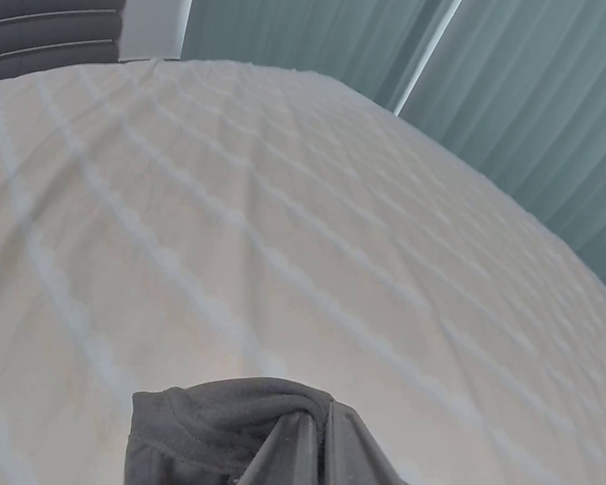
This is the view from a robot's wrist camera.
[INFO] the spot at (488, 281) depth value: 34.8 centimetres.
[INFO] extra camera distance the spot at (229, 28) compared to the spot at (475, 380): 129.5 centimetres.
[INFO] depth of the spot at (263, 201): 29.4 centimetres.
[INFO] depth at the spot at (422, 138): 82.2 centimetres.
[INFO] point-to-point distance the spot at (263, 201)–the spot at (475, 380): 27.0 centimetres.
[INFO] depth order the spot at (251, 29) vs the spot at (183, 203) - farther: The spot at (251, 29).
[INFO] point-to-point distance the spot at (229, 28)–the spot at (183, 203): 182.7 centimetres.
